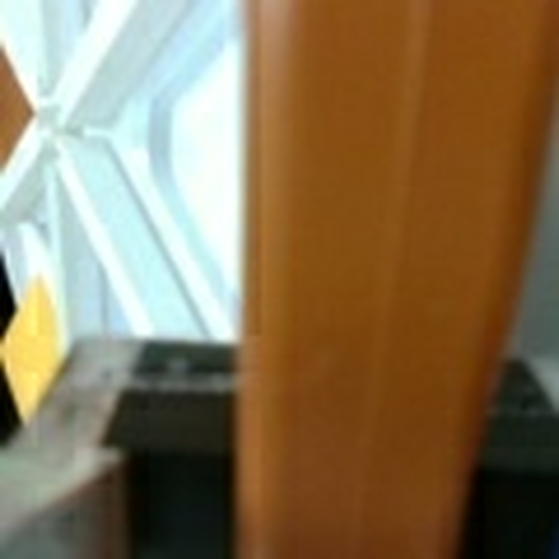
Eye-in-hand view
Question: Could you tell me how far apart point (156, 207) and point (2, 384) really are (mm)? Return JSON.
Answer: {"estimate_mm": 294}

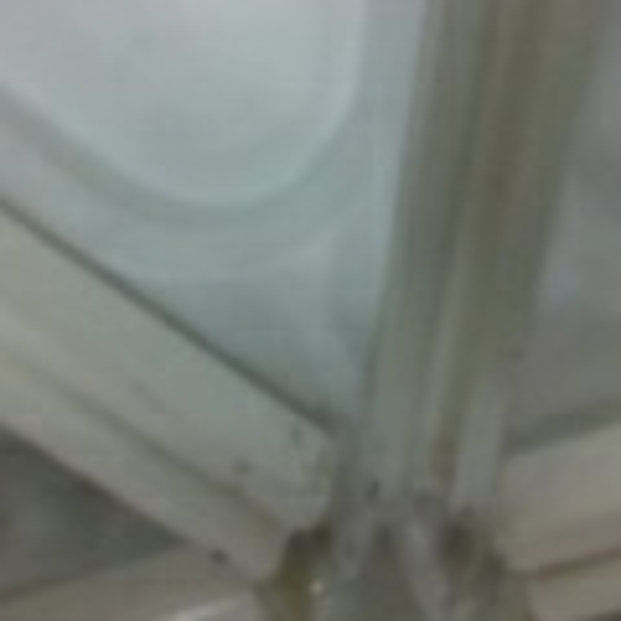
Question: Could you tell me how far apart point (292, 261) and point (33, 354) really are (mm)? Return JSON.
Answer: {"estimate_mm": 20}

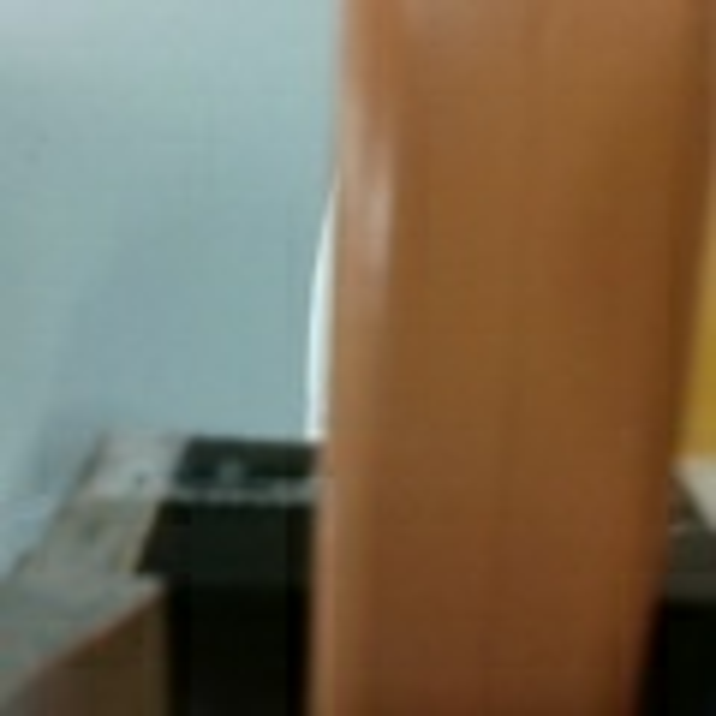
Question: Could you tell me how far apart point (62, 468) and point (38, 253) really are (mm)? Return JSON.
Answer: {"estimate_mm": 72}

